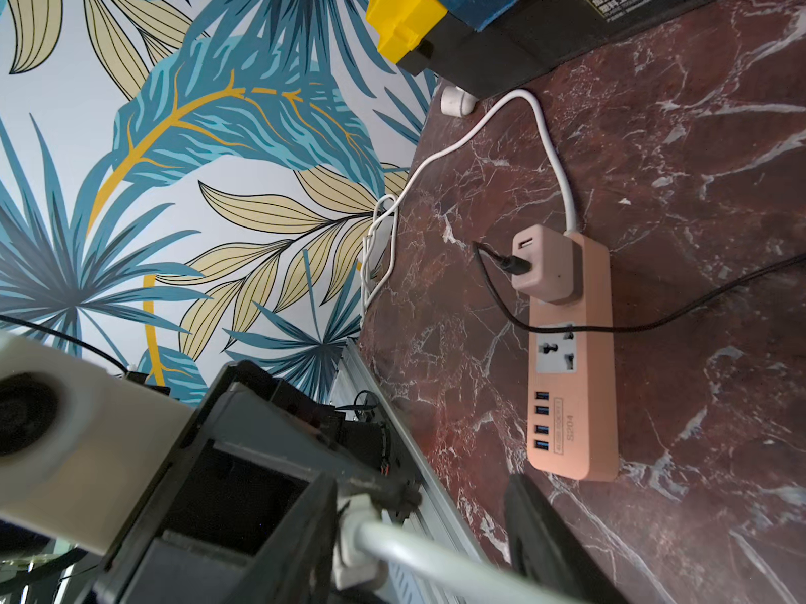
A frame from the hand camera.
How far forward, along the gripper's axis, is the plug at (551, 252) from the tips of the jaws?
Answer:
Approximately 15.0 cm
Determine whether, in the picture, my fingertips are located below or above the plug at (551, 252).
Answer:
Below
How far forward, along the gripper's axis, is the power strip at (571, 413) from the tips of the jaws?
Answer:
Approximately 10.7 cm
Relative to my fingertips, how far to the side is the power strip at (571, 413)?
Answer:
Right: 9.8 cm
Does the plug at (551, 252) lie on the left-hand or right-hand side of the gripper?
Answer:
Right
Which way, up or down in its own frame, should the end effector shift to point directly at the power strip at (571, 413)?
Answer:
Down
